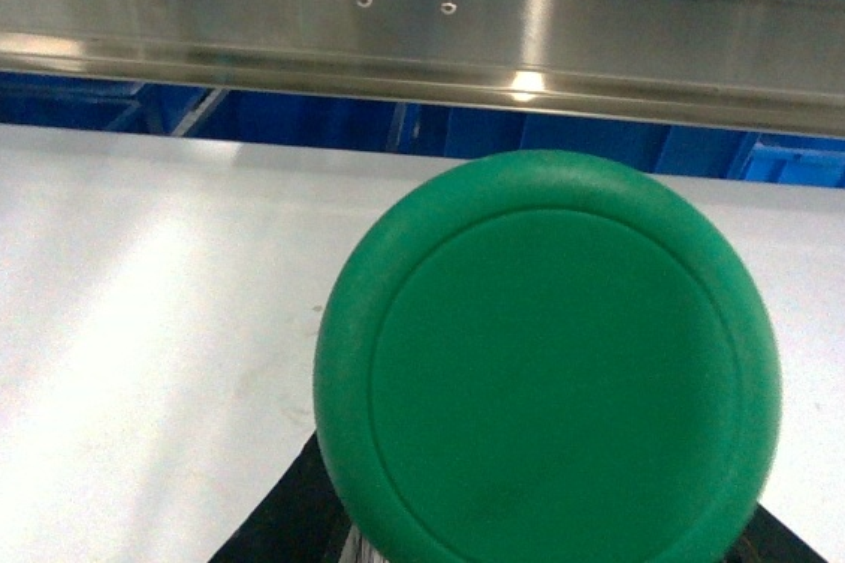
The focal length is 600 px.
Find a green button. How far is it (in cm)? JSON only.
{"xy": [549, 361], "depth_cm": 6.3}
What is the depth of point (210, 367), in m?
0.361
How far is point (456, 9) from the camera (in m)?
0.391
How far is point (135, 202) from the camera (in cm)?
46.1
